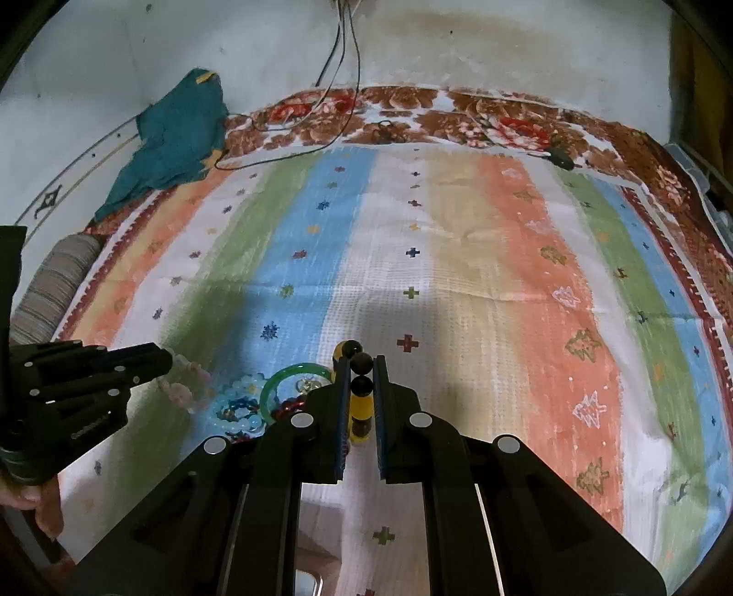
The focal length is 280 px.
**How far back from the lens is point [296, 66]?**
approximately 65.3 centimeters

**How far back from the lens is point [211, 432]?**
approximately 21.6 centimeters

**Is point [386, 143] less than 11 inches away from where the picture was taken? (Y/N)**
N

